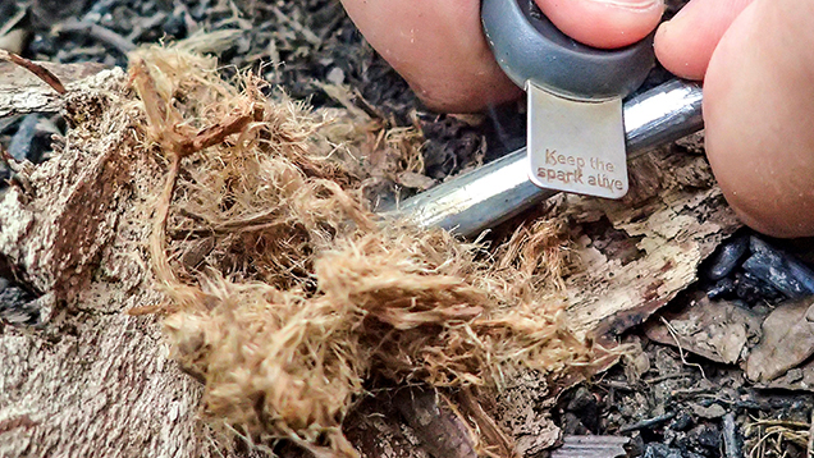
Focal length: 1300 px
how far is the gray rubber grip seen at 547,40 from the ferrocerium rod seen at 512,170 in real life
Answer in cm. 2.7cm.
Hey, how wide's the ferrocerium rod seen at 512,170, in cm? 0.9cm.
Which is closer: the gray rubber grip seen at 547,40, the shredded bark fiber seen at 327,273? The shredded bark fiber.
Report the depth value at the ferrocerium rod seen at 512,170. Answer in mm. 238mm.
